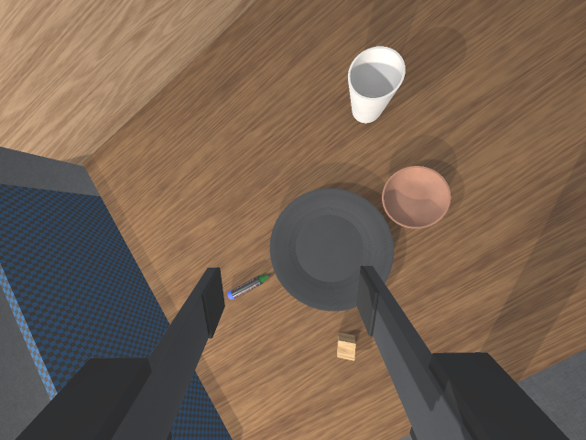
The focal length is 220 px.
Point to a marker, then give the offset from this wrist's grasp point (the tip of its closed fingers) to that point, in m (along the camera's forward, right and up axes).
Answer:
(247,286), offset (0.313, -0.087, -0.096)

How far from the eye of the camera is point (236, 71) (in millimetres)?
463

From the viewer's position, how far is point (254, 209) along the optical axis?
44.6 cm

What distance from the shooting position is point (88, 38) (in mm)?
360

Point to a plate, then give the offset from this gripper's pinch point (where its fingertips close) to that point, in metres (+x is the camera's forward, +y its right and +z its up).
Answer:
(329, 247), offset (0.297, 0.069, -0.017)

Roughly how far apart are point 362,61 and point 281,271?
1.213ft

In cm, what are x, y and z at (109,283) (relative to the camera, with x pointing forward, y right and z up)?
(54.9, -46.4, -16.1)

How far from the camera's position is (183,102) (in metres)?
0.487

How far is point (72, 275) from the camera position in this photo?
49.3 cm

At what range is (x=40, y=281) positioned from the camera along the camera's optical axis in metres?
0.439

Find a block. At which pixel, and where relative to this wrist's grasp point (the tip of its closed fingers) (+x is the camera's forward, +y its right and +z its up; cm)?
(346,346), offset (26.2, 9.3, -18.4)

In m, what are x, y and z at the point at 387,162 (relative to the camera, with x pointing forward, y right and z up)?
(0.396, 0.173, 0.104)

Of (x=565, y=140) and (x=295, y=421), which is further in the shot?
(x=295, y=421)

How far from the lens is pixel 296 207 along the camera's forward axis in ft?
1.346

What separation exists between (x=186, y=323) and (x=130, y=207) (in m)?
0.556

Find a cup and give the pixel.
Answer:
(374,82)

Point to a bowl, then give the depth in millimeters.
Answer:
(416,197), 381 millimeters

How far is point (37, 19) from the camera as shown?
31.4cm

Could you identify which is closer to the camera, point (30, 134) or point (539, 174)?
point (539, 174)

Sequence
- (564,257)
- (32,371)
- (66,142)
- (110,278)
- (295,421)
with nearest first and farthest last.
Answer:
(564,257)
(295,421)
(66,142)
(110,278)
(32,371)

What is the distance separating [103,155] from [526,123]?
861mm

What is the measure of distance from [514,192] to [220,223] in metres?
0.529
